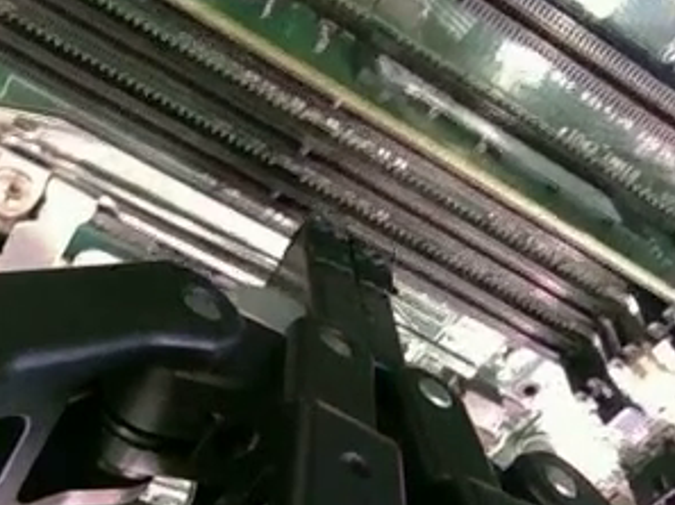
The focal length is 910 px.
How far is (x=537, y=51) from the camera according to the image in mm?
147

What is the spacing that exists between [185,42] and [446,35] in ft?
0.141

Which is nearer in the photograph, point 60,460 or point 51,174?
point 60,460

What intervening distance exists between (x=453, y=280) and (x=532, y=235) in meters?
0.017

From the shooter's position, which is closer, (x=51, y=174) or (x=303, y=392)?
(x=303, y=392)

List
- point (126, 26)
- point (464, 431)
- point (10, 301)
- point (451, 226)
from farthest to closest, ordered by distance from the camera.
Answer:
1. point (451, 226)
2. point (126, 26)
3. point (464, 431)
4. point (10, 301)

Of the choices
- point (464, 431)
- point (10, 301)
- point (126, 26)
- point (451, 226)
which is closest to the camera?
point (10, 301)

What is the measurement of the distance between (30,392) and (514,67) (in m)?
0.102

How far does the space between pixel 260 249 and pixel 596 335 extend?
0.227ft

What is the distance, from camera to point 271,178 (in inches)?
6.40

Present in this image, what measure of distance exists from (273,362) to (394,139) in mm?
58

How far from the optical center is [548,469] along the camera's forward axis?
0.118m

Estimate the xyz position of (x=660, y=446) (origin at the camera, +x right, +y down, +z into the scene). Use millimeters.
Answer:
(73, 44, 206)

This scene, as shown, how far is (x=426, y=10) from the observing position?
0.152 m

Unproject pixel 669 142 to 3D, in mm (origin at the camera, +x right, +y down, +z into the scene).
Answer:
(55, -18, 156)

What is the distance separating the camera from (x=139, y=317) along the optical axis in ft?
0.334

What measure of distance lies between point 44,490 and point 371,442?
37 millimetres

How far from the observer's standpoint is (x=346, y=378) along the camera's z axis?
110 mm

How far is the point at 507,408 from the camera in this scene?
19.8cm

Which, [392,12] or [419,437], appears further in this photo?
[392,12]

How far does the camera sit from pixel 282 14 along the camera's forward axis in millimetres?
133

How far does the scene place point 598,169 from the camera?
0.169 m

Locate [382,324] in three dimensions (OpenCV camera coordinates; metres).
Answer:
(0.007, 0.011, 0.135)
